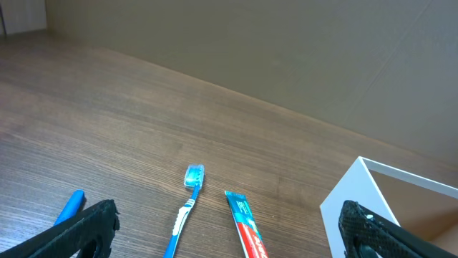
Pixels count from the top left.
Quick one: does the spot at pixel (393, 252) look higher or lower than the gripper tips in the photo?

In the photo, the spot at pixel (393, 252) appears lower than the gripper tips.

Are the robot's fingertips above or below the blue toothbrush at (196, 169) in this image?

The robot's fingertips appear below the blue toothbrush at (196, 169) in the image.

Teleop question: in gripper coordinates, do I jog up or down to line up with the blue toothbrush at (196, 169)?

To aim directly at the blue toothbrush at (196, 169), the end effector must shift, in its own frame, down.

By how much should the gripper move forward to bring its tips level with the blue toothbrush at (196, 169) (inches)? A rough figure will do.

About 7 in along the axis.

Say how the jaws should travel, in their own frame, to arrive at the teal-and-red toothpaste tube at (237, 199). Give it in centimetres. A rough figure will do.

Go 1 cm right, 14 cm down and 16 cm forward.

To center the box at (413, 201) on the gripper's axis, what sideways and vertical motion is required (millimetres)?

To center the box at (413, 201) on the tool axis, the gripper moves 253 mm right and 153 mm down.

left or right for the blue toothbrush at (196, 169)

Left!

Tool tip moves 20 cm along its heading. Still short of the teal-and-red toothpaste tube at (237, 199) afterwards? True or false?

False

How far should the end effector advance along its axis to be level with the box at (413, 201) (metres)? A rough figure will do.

About 0.17 m along the axis.

